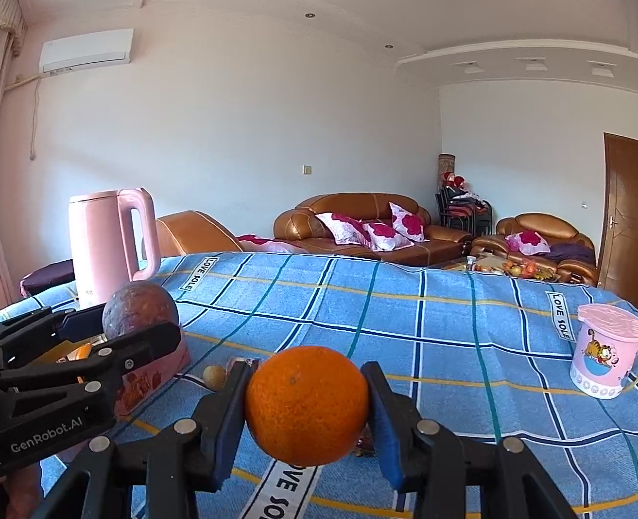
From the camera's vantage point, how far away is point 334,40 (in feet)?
9.177

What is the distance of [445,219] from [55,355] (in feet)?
13.739

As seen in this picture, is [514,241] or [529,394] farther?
[514,241]

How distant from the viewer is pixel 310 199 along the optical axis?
9.652 ft

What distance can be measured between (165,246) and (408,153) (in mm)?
3480

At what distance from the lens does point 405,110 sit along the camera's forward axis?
12.003 feet

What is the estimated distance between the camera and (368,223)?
281.4 centimetres

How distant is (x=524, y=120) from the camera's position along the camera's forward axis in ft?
10.182

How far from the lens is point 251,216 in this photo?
2664 millimetres

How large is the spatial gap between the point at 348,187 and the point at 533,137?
2774mm

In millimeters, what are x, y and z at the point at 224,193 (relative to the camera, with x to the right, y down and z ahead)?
(-816, -585, 2471)

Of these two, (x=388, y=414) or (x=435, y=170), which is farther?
(x=435, y=170)

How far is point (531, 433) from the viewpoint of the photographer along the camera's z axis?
178mm

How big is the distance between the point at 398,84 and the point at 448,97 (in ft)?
3.626

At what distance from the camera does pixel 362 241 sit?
8.030 ft

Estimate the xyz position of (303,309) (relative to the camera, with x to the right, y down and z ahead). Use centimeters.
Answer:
(-2.2, 7.1, 42.1)

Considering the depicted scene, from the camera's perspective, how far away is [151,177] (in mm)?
2059

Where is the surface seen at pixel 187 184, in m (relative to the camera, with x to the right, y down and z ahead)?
(-1.074, -0.648, 2.257)

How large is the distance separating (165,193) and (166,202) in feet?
0.241

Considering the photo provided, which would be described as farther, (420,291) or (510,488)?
(420,291)

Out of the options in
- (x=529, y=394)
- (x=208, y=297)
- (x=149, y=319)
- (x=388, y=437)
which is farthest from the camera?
(x=208, y=297)

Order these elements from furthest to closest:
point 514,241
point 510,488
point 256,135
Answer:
point 514,241
point 256,135
point 510,488

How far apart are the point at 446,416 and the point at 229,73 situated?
2.877 m
